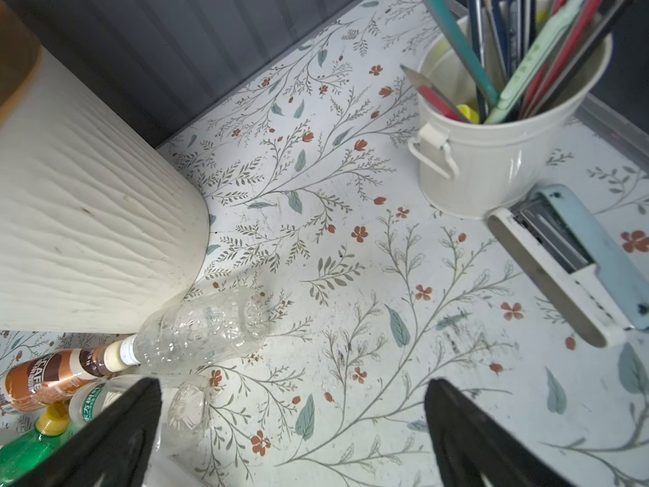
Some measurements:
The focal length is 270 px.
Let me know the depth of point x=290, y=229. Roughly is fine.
About 315 millimetres.

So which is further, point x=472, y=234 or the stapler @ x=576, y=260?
Point x=472, y=234.

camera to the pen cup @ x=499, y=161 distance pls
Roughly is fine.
About 187 millimetres.

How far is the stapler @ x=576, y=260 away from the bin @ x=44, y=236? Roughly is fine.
About 378 millimetres.

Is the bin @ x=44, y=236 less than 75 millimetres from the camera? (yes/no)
No.

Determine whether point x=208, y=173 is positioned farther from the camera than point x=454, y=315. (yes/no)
Yes.

